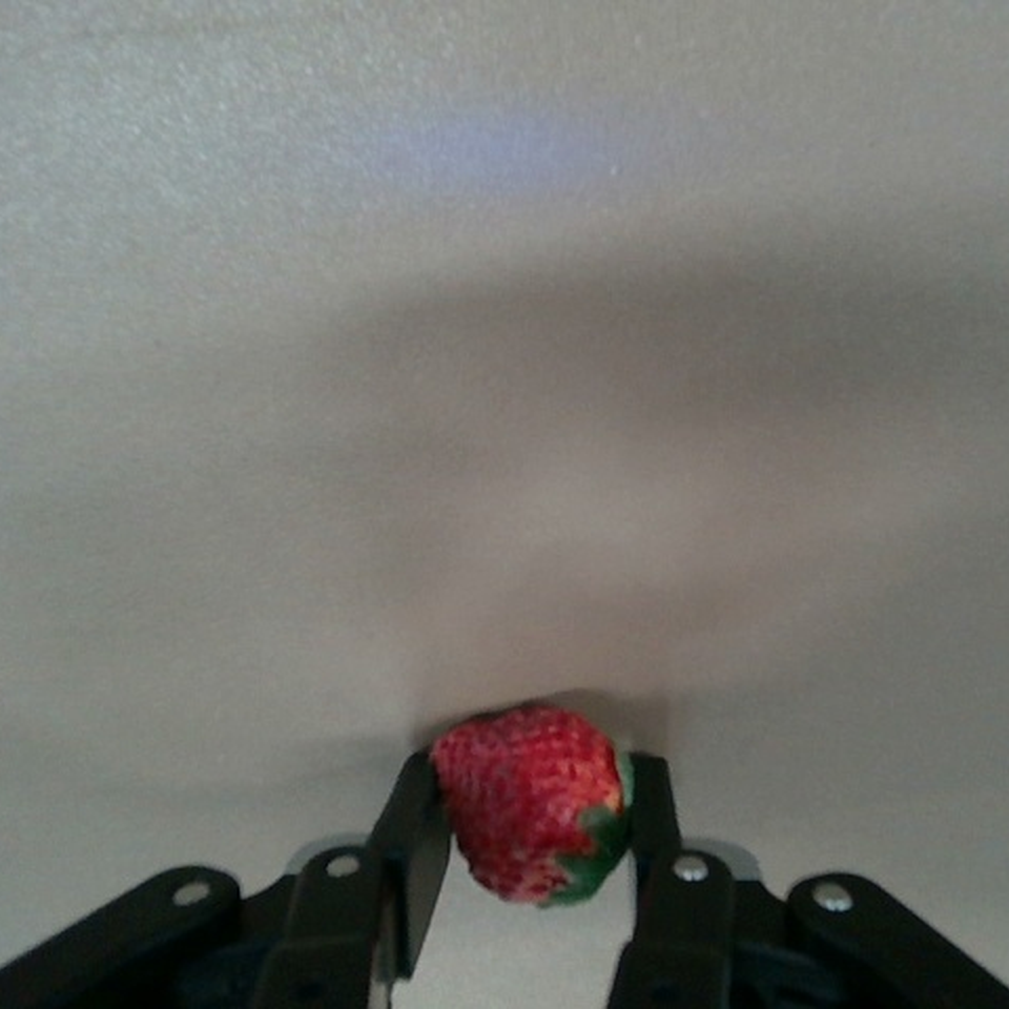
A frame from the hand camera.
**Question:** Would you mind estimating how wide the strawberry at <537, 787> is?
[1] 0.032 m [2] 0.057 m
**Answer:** 1

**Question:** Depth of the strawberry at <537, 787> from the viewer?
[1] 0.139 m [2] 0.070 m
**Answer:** 1

